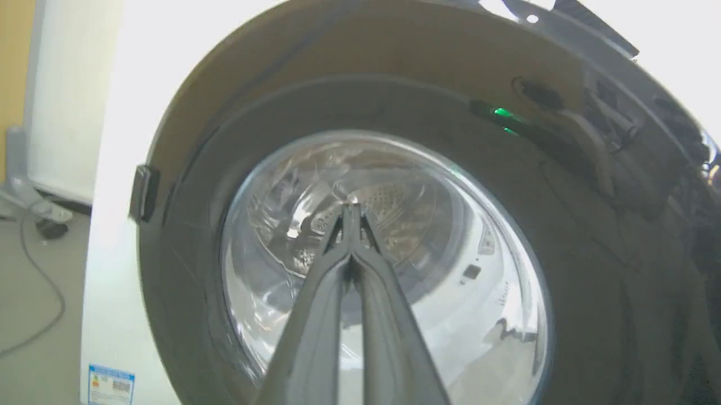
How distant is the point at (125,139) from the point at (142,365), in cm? 35.5 cm.
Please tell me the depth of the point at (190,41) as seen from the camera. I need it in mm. 264 mm.
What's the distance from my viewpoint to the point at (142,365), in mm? 411 mm.
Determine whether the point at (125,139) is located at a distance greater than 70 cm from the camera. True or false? False.
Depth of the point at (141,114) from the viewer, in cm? 28.1 cm.
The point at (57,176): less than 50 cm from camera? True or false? False.
